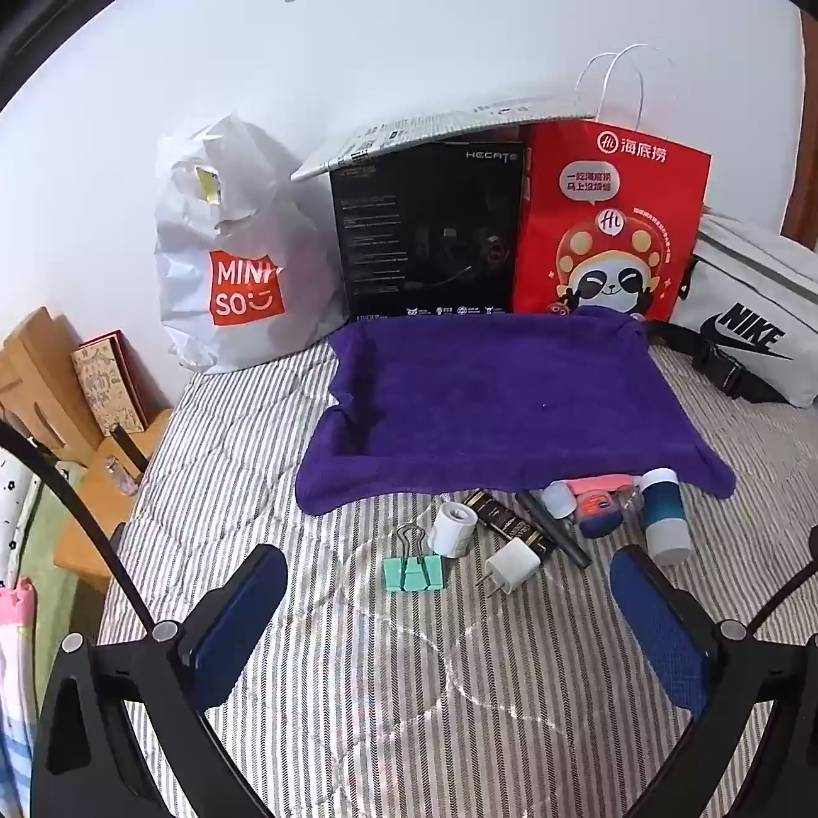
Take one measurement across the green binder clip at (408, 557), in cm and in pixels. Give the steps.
Physical size ≈ 3.9 cm
Opposite edges: (384, 559), (438, 555)
Size in the image = sqrt((438 - 384)^2 + (559 - 555)^2) = 54 px
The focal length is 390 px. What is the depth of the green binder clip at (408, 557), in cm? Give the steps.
Depth = focal length * physical size / size in the image = 390 * 3.9 / 54 = 28.2 cm
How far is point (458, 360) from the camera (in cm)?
42.5
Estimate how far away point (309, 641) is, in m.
0.235
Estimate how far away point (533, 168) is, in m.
0.326
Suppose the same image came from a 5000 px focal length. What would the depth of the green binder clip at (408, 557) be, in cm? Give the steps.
Depth = focal length * physical size / size in the image = 5000 * 3.9 / 54 = 361.1 cm
